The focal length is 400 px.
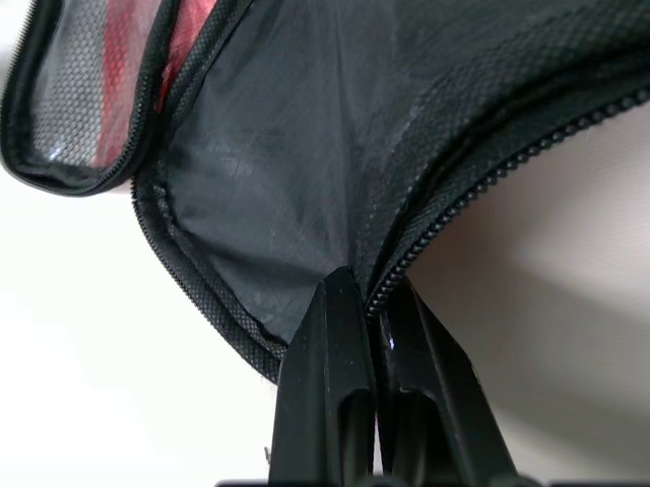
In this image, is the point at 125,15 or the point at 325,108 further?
the point at 125,15

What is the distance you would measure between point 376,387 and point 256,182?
0.258ft

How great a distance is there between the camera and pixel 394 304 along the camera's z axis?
0.072 m

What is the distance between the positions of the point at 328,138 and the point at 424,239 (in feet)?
0.174

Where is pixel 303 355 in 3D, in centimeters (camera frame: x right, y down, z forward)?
(-0.3, 1.9, 6.7)

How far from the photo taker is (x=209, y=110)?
13.7 cm

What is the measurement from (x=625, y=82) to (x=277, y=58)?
0.093 metres

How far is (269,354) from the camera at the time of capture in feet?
0.369

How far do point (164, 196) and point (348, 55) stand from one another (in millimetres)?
83

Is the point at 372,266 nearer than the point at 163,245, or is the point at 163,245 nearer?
the point at 372,266

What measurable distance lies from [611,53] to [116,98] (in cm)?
16.2

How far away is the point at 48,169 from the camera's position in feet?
0.561

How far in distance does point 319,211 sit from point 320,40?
0.052 metres

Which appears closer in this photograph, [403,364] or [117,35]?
[403,364]

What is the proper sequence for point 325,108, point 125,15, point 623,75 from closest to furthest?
point 623,75 → point 325,108 → point 125,15

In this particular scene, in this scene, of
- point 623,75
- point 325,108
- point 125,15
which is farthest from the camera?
point 125,15

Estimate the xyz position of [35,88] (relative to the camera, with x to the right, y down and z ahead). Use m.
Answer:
(-0.128, -0.070, 0.177)

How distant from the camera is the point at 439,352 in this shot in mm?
66

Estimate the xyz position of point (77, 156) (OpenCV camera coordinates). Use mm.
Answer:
(-102, -36, 166)

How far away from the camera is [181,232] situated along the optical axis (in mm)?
140

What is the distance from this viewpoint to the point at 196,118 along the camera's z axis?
0.462 ft

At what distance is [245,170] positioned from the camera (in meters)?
0.125

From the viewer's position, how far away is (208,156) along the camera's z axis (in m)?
0.135
